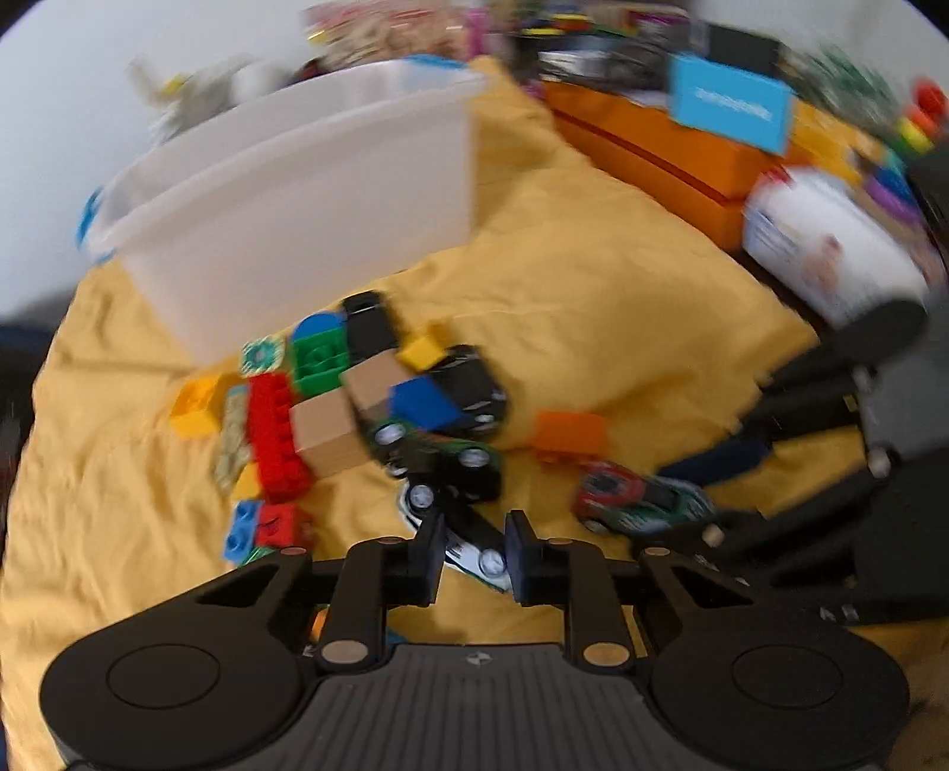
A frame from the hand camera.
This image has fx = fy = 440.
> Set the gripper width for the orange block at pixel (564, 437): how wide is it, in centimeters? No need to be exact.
Approximately 2 cm.
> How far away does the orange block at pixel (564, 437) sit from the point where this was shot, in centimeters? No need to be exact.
It's 20 cm away.
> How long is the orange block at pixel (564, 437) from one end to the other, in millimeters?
About 33 mm.
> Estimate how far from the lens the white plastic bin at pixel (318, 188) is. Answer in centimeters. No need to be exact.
About 22 cm from the camera.
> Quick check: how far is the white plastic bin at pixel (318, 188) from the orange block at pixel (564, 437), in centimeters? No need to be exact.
Roughly 20 cm.
